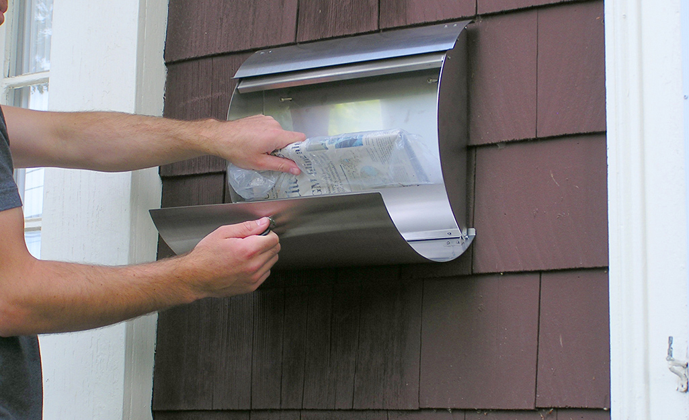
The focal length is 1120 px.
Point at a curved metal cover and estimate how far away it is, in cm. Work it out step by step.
Position in the image: (301, 230)
Edge pixels: (152, 218), (425, 259)
Size in pixels = sqrt((425 - 152)^2 + (259 - 218)^2) = 276 px
Real size: about 44.7 cm
Depth = focal length * real size / size in pixels = 1120 * 44.7 / 276 = 181.4 cm
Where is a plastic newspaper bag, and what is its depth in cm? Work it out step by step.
Position in the image: (341, 166)
Edge pixels: (229, 181), (436, 158)
Size in pixels = sqrt((436 - 229)^2 + (181 - 158)^2) = 208 px
Real size: about 34.6 cm
Depth = focal length * real size / size in pixels = 1120 * 34.6 / 208 = 186.3 cm
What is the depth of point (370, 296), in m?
1.975
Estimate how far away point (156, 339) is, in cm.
215.3
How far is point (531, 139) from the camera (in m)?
1.898
